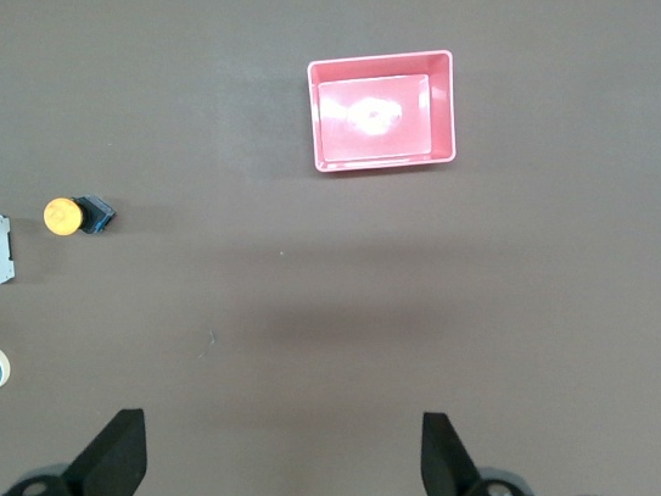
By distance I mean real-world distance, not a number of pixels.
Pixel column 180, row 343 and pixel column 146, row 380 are 0.07 m apart.
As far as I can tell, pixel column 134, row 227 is 0.56 m from the camera.
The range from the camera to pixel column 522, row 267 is 0.58 m.
